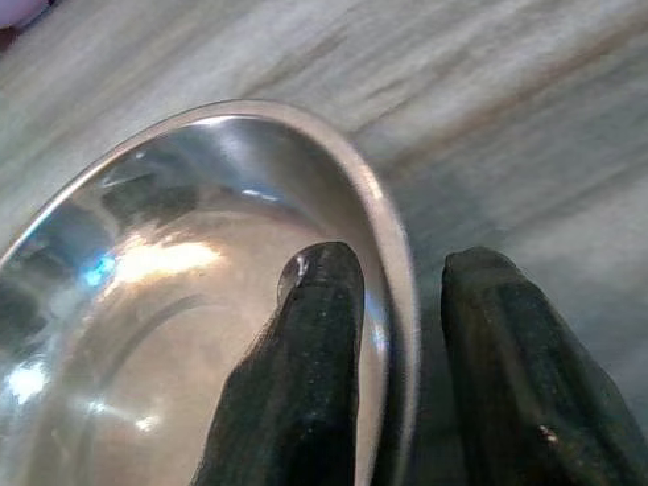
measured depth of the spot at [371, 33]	17 cm.
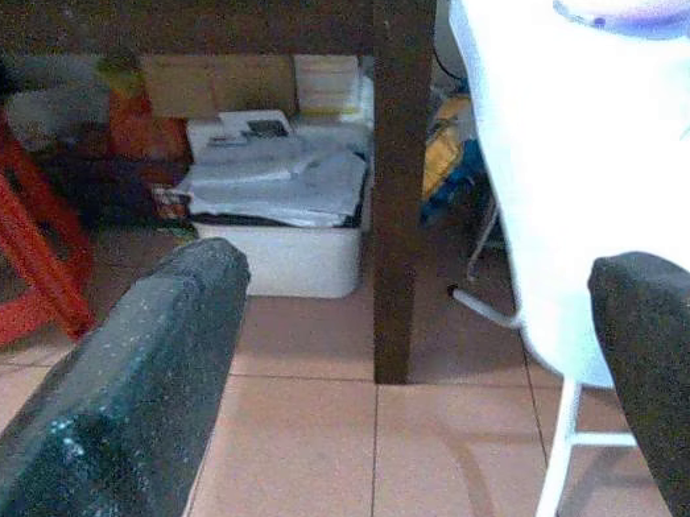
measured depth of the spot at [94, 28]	54 cm.
